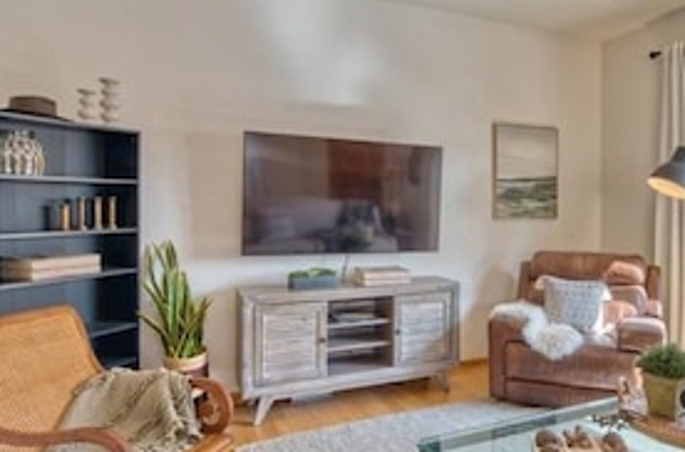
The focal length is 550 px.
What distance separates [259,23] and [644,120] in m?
3.10

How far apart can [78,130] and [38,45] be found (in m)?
0.54

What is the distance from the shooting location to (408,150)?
3.99 metres

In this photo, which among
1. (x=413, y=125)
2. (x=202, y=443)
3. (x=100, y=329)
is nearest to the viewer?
(x=202, y=443)

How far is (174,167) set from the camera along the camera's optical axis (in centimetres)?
374

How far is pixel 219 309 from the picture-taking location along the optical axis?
381 cm

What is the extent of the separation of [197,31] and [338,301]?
1.97 meters

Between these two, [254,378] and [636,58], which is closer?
[254,378]

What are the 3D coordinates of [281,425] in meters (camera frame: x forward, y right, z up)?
(3.35, -0.29, -1.14)

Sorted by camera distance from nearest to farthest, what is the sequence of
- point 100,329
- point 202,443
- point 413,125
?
point 202,443
point 100,329
point 413,125

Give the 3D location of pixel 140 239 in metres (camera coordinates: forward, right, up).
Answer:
(3.47, -1.09, -0.06)

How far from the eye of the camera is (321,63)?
3948 millimetres

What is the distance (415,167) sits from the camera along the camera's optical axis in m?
4.02

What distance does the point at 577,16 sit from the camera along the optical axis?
4022 millimetres

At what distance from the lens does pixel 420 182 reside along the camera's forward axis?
13.3ft

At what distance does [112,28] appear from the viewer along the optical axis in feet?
11.8

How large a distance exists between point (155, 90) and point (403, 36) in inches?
69.2

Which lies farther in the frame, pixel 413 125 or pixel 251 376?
pixel 413 125

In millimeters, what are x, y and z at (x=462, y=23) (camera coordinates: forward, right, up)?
(4237, 1012, 1640)

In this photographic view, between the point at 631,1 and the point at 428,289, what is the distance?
2.59 meters

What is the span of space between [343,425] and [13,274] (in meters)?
1.81

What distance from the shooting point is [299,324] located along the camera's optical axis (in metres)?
3.52

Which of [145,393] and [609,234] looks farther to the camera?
[609,234]
